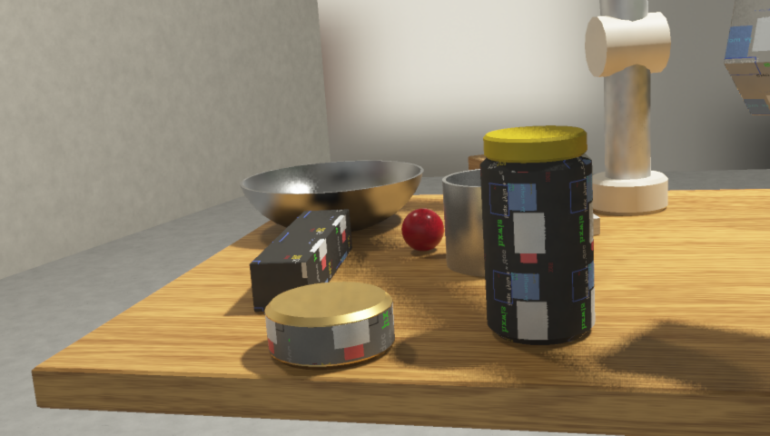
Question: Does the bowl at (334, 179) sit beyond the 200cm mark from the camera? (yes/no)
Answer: No.

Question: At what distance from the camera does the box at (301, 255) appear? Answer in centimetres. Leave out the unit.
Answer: 70.4

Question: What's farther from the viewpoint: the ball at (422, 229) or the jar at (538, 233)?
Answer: ball

